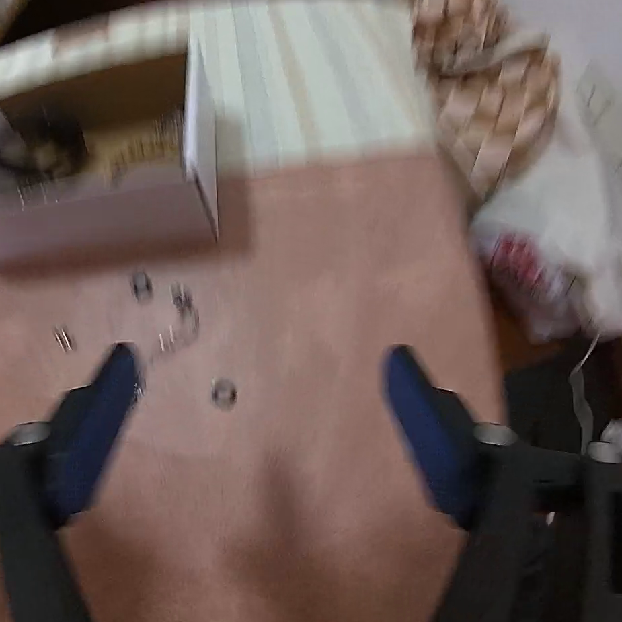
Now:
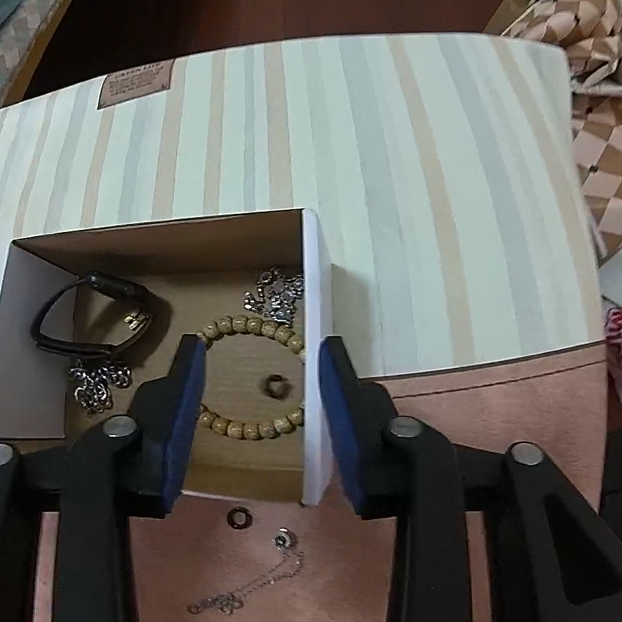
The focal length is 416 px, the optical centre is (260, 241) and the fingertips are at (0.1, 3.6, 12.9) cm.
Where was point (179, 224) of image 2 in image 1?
[100, 73]
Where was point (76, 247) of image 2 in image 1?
[33, 96]
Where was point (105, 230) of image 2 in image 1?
[49, 85]
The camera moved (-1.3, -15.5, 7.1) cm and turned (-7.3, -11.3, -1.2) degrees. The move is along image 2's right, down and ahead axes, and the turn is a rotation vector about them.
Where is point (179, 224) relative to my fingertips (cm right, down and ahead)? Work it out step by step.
Match in image 1: (100, 73)
Lens distortion: too large to triangulate
Depth ≈ 18.6 cm
Right of the camera = (x − centre x) × depth / focal length = (179 − 260) × 18.6 / 416 = -3.6 cm
Down from the camera = (y − centre y) × depth / focal length = (224 − 241) × 18.6 / 416 = -0.8 cm
From the fingertips = (right, down, depth) − fingertips = (-3.6, -0.8, 18.6) − (0.1, 3.6, 12.9) = (-3.7, -4.4, 5.7) cm
Would closing now pinch that exact spot? no
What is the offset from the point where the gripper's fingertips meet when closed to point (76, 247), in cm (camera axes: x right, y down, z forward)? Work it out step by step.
Match in image 1: (33, 96)
Lens distortion: too large to triangulate
Depth ≈ 21.4 cm
Right of the camera ≈ -10.2 cm
Down from the camera ≈ 0.3 cm
From the fingertips = (right, down, depth) − fingertips = (-10.2, 0.3, 21.4) − (0.1, 3.6, 12.9) = (-10.3, -3.3, 8.5) cm
Would closing now pinch that exact spot? no
